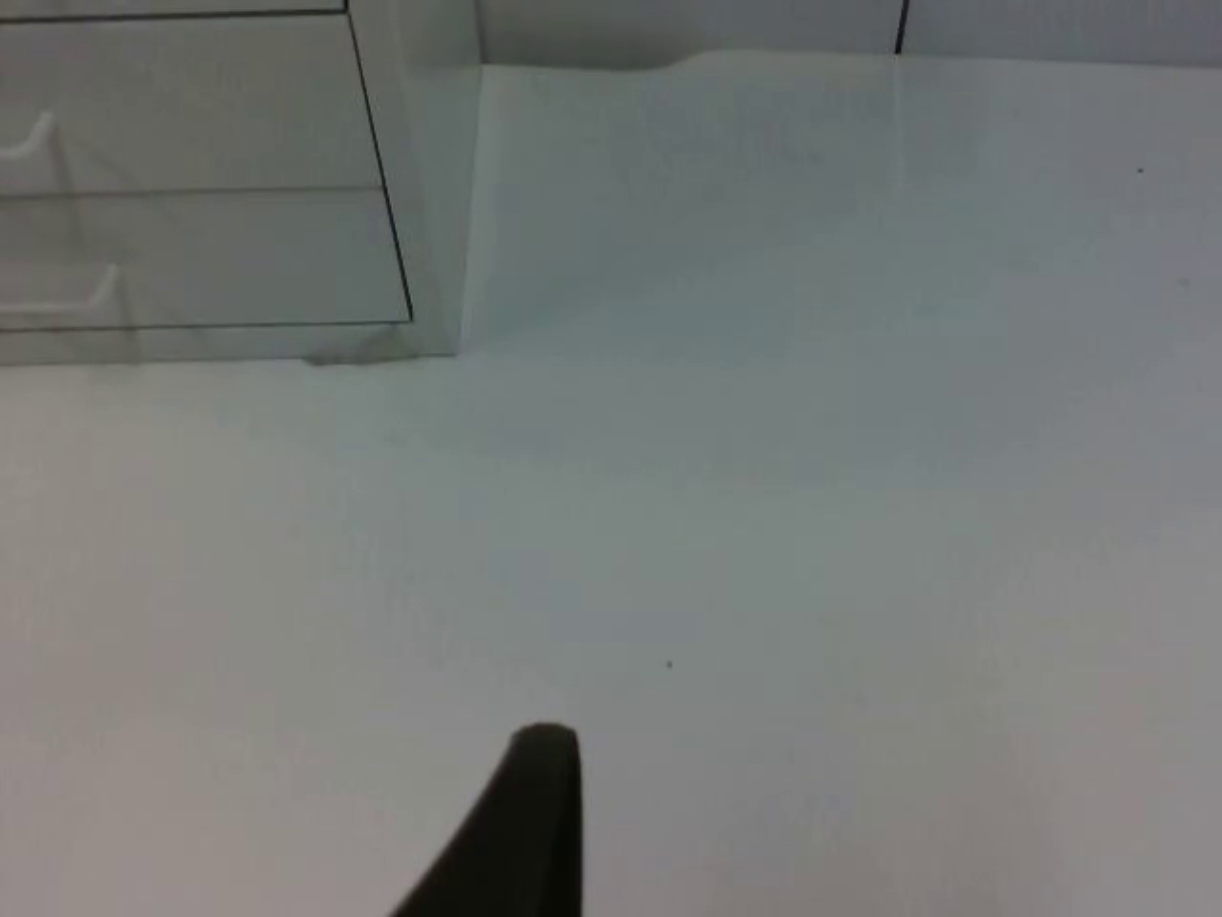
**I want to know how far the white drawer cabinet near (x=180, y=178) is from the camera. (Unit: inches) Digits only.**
19.0

